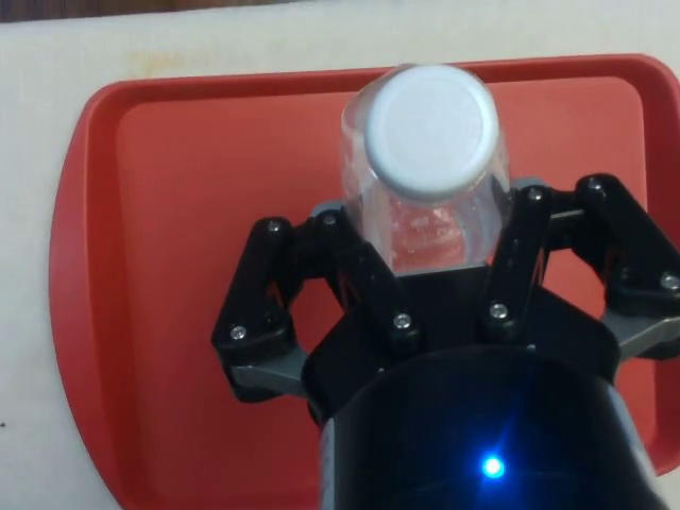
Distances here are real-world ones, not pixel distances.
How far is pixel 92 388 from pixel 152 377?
0.036 m

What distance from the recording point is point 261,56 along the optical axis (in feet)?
1.276

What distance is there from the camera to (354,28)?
39.1cm

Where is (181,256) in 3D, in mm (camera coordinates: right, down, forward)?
(-97, -6, 391)

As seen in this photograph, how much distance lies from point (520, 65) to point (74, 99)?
0.868 ft

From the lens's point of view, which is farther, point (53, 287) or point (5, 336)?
point (5, 336)

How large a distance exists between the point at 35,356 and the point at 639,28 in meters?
0.417

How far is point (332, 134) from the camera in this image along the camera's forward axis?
1.292ft

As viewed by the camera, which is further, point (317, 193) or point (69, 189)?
point (317, 193)

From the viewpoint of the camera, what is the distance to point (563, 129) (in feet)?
1.316

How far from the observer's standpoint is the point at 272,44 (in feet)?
1.276

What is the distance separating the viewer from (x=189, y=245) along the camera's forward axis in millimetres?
391

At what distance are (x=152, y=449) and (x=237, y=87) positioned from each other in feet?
0.734

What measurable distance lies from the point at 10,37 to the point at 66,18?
0.036 m

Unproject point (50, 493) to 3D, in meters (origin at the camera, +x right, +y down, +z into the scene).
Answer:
(-0.176, 0.137, 0.393)

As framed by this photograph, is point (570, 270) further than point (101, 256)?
Yes

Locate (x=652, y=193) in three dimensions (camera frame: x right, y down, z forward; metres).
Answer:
(0.192, -0.045, 0.402)

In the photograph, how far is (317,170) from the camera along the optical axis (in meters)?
0.395

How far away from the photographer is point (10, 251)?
1.266 feet

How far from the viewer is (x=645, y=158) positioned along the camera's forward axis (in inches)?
15.91

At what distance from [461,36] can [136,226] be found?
0.228 metres
